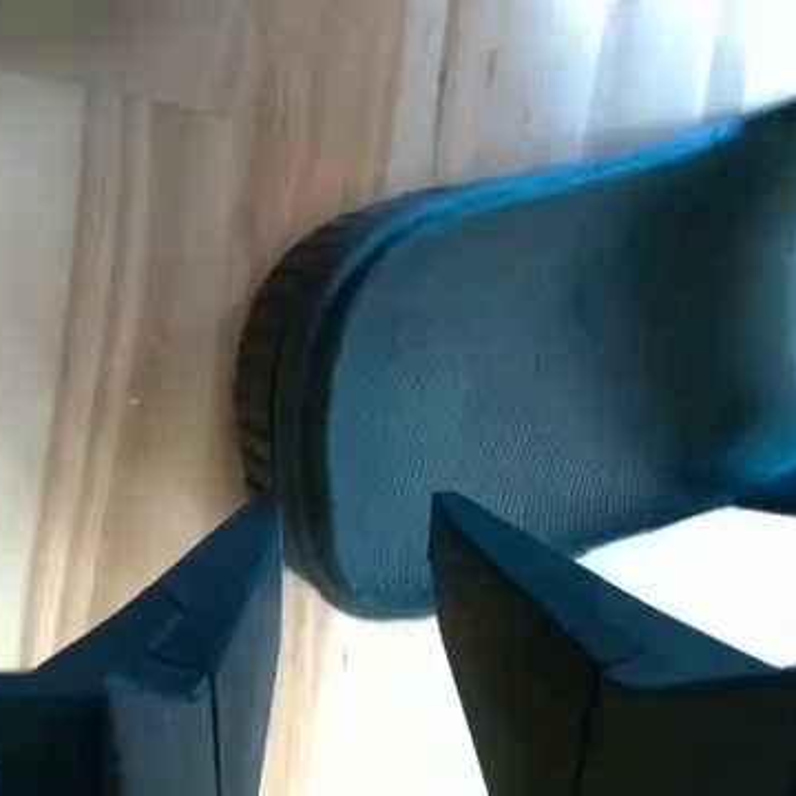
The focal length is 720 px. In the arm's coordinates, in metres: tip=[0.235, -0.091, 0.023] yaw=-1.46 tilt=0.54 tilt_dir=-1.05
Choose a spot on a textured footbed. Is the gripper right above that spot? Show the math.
Textured footbed: pixel (582, 343)
Where the gripper would land: (296, 486)
Error right in the image ≈ 0.074 m
Error up in the image ≈ 0.023 m
Image right, in the arm's axes = (cos(yaw), sin(yaw)) = (cos(-1.46), sin(-1.46)) = (0.111, -0.994)
Image up, in the arm's axes = (-sin(yaw), cos(yaw)) = (0.994, 0.111)
Move = error right × image right + error up × image up = 0.074 × (0.111, -0.994) + 0.023 × (0.994, 0.111) = (0.031, -0.071) m
Goal = tip + move = (0.235, -0.091) + (0.031, -0.071) = (0.266, -0.162) m
Distance to move = √(0.031² + (-0.071)²) = 0.077 m
Lined up (within 0.02 m)? 0.077 ≥ 0.02, so no
